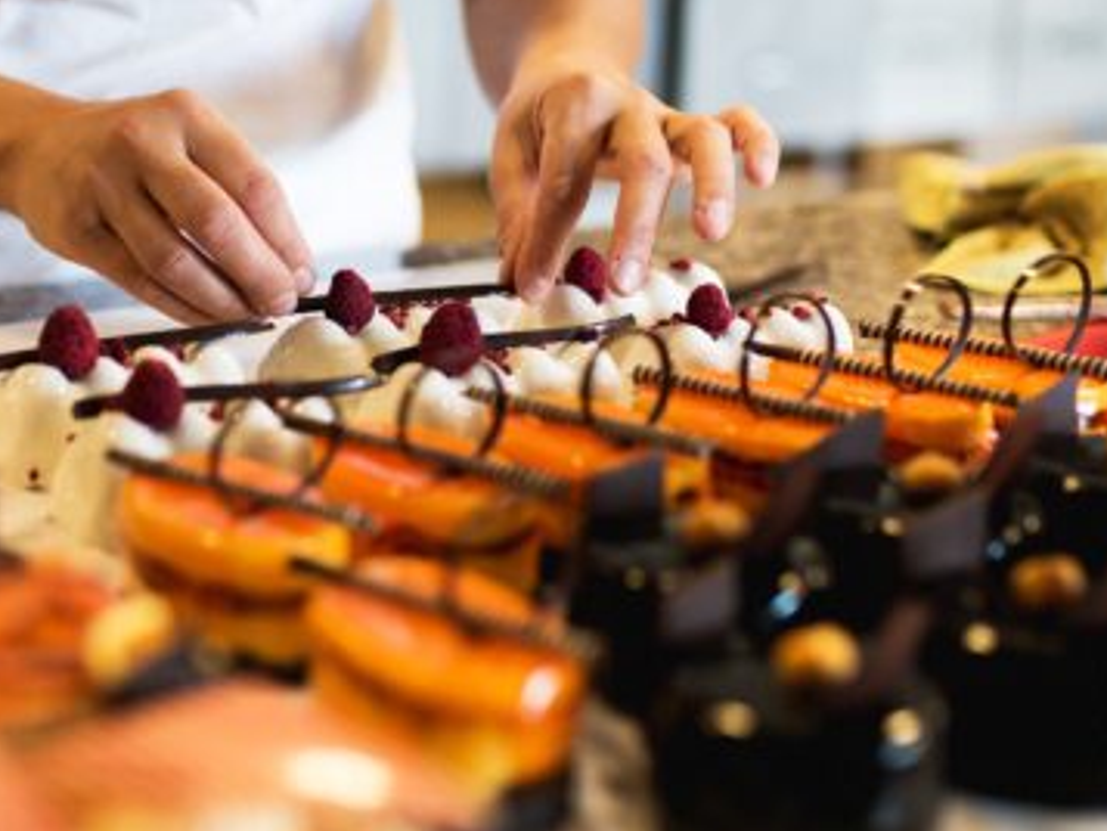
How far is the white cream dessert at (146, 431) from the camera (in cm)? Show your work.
Opposite edges: (186, 368), (56, 528)
Actual span ≈ 9.8 cm
Span in the image = √((186 − 56)² + (528 − 368)²) = 206 px
Focal length ≈ 2200 px
Depth = focal length × actual span / span in the image = 2200 × 9.8 / 206 = 104.7 cm
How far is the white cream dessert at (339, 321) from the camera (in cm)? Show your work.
Opposite edges: (360, 272), (259, 381)
Actual span ≈ 8.3 cm
Span in the image = √((360 − 259)² + (381 − 272)²) = 149 px
Depth = focal length × actual span / span in the image = 2200 × 8.3 / 149 = 122.6 cm
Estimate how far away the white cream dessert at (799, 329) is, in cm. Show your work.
Opposite edges: (755, 323), (854, 330)
Actual span ≈ 5.7 cm
Span in the image = √((854 − 755)² + (330 − 323)²) = 99 px
Depth = focal length × actual span / span in the image = 2200 × 5.7 / 99 = 126.7 cm
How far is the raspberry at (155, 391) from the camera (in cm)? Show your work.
Opposite edges: (124, 383), (185, 413)
Actual span ≈ 3.2 cm
Span in the image = √((185 − 124)² + (413 − 383)²) = 68 px
Depth = focal length × actual span / span in the image = 2200 × 3.2 / 68 = 103.5 cm
